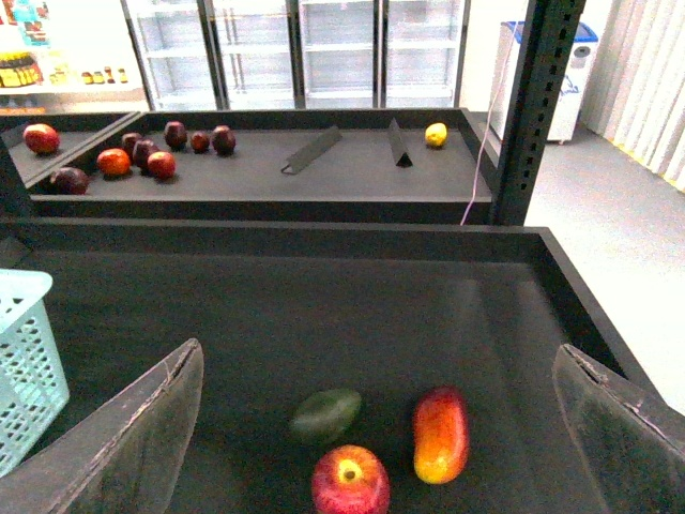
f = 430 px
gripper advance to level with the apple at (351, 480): 182 millimetres
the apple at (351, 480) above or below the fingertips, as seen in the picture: below
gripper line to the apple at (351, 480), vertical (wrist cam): down by 331 millimetres
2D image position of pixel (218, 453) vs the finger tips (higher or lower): lower
